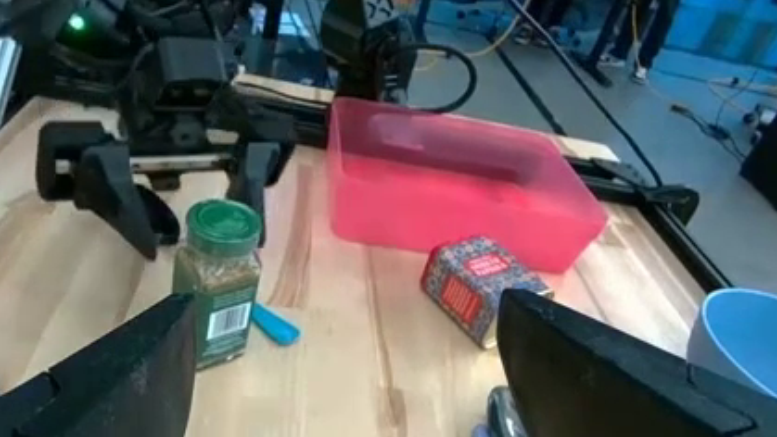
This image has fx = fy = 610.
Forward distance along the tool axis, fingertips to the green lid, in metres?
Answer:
0.232
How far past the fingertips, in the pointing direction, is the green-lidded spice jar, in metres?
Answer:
0.219
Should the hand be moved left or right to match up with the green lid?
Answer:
left
